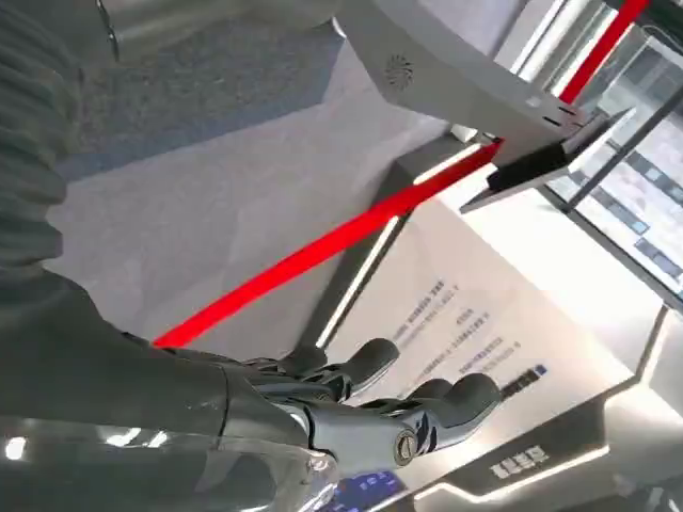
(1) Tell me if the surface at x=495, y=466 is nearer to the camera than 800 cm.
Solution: Yep
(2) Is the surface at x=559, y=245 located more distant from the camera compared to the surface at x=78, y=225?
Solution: Yep
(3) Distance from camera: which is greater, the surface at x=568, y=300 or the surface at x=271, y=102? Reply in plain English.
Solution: The surface at x=568, y=300, by depth.
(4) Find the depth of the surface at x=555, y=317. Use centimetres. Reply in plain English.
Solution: About 302 cm from the camera.
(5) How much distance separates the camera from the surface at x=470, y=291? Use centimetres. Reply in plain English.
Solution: The surface at x=470, y=291 sits about 340 cm away.
